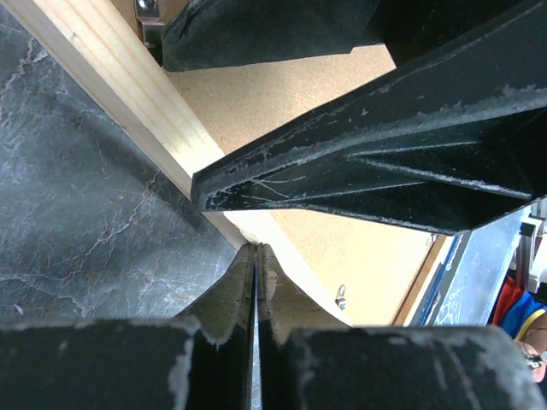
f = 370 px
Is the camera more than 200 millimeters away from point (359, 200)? No
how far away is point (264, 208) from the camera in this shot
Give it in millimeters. 95 millimeters
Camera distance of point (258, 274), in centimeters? 11.0 centimeters
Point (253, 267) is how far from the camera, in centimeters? 11.7 centimeters
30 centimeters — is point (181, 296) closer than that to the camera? Yes
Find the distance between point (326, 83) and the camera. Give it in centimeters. 17.9 centimeters
